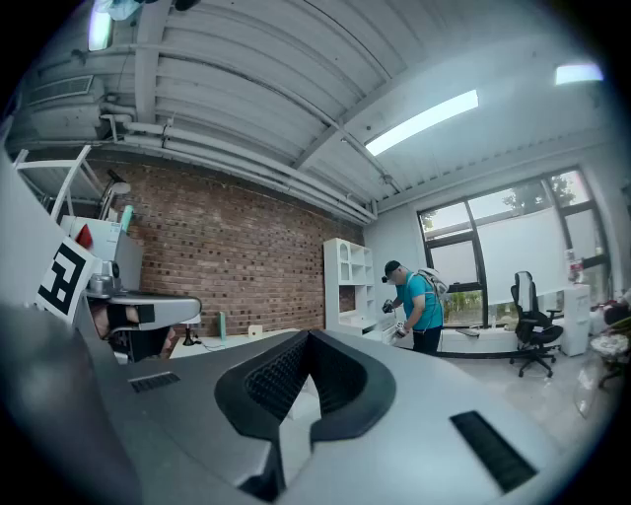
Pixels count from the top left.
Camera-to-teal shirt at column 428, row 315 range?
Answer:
1.27 m
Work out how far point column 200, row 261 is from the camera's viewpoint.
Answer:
1.12 m
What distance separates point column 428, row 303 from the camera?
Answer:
1.29 m
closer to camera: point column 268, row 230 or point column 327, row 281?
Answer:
Point column 268, row 230
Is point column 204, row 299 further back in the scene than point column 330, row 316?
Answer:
No
